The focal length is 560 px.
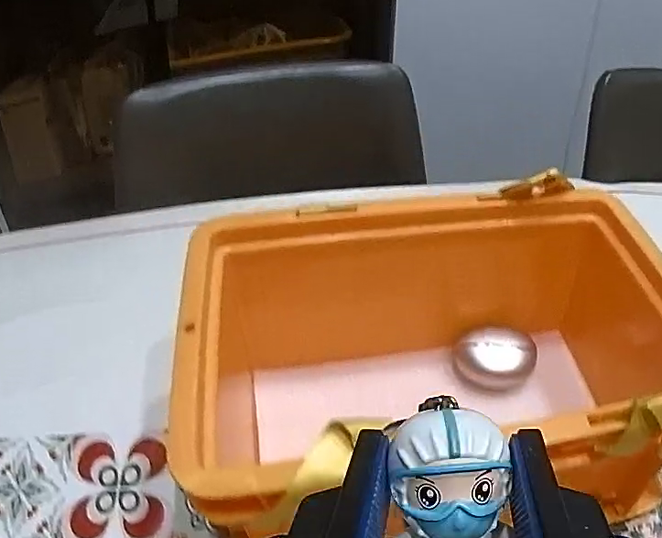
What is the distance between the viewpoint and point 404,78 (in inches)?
25.98

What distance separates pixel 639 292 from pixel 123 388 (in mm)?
402

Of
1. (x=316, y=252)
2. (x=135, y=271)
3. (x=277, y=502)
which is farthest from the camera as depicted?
(x=135, y=271)

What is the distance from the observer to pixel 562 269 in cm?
39.8

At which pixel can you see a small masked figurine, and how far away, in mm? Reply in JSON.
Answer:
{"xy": [453, 521], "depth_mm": 98}

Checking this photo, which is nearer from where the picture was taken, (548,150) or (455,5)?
(455,5)

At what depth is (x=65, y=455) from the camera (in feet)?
1.300

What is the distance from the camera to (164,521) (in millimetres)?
354

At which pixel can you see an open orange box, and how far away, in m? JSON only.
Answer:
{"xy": [419, 233], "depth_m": 0.366}

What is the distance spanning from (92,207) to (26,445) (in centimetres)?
87.5

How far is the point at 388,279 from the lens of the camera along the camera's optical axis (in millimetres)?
388

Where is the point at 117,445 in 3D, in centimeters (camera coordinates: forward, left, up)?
(40.2, 17.1, -13.1)

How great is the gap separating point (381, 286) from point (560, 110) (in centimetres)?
82.4

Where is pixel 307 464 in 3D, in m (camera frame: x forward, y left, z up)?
(0.220, 0.012, -0.078)

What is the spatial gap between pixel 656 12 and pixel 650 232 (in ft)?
2.080

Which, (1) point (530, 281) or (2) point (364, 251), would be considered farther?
(1) point (530, 281)

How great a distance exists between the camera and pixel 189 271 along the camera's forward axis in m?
0.325

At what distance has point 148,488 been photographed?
1.226 ft

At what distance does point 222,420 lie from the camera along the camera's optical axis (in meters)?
0.279
